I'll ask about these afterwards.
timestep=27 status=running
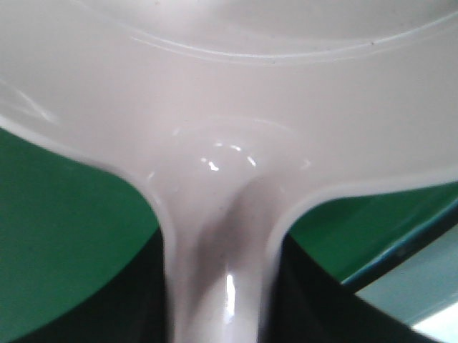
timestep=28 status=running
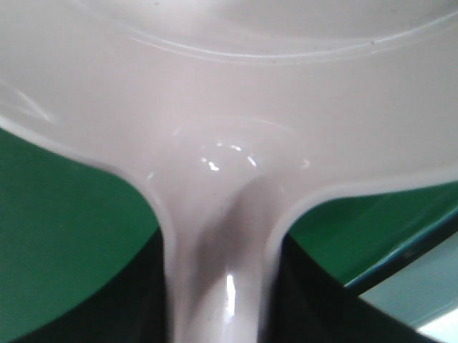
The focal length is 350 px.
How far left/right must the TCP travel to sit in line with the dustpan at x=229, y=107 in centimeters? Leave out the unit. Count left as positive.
-0.3
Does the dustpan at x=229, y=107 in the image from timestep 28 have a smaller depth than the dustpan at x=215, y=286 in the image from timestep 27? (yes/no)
No
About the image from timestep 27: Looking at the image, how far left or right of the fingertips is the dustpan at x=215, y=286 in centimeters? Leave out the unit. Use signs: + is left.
0.2
